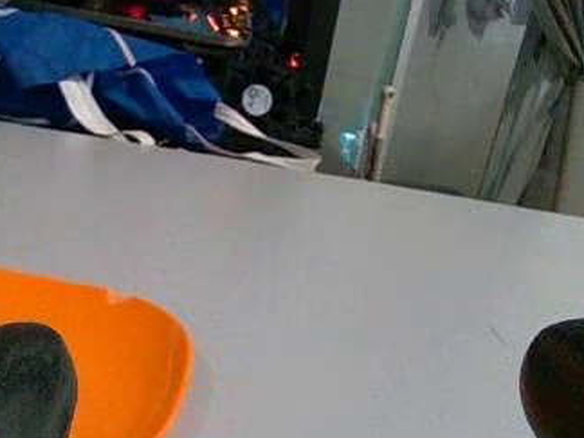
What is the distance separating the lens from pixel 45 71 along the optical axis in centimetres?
89.7

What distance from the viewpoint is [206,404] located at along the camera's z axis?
304 millimetres

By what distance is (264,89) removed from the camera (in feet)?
3.760

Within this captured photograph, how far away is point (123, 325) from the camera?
1.130ft

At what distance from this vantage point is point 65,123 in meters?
0.924

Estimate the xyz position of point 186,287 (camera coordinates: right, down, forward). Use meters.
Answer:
(-0.064, 0.042, 0.435)

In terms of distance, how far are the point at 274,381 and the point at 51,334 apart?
0.251 m

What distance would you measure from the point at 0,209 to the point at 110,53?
0.470 m

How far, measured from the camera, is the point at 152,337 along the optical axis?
1.098ft

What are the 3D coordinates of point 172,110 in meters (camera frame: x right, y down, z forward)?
(-0.161, -0.141, 0.979)

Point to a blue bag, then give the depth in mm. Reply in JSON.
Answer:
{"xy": [63, 73], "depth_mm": 907}

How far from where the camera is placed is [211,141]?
987mm

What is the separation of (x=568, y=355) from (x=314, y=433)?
0.221 m

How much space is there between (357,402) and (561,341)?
249mm

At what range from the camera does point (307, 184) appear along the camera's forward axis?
796 millimetres
